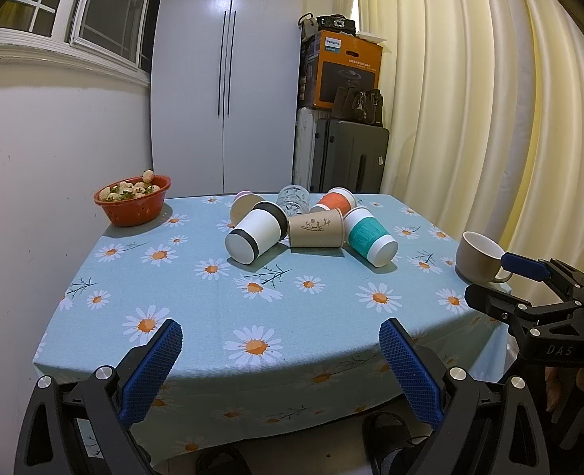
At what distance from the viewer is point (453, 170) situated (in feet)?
3.100

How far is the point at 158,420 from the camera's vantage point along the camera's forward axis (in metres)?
0.211

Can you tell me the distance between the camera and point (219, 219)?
50.4 centimetres

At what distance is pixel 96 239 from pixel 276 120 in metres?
1.329

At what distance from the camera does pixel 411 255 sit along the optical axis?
43.7cm

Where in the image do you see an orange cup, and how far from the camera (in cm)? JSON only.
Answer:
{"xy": [335, 201], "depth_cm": 48.6}

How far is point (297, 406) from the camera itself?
281mm

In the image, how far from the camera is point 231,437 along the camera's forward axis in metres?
0.282

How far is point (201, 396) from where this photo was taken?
211 millimetres

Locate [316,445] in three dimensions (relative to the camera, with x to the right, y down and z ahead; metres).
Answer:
(0.065, 0.492, 0.436)

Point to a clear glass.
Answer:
(292,196)

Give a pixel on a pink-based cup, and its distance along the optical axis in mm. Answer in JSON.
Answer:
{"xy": [243, 204], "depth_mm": 436}

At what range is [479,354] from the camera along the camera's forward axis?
1.219ft

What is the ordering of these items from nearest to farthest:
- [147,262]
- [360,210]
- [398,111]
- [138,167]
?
[147,262] < [360,210] < [398,111] < [138,167]

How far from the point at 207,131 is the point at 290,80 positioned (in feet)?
2.188

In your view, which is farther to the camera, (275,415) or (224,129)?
(224,129)

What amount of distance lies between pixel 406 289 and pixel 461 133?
3.118 ft

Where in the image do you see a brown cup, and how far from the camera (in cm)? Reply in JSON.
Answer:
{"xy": [314, 233], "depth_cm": 39.8}

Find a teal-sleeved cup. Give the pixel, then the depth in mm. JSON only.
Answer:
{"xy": [370, 237], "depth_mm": 380}

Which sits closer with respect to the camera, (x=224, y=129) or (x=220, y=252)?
(x=220, y=252)

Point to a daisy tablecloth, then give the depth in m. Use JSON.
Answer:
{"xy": [241, 305], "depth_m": 0.292}

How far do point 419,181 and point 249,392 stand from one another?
1.288m

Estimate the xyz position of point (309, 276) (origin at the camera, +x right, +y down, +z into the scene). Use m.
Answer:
(0.026, 0.057, 0.358)
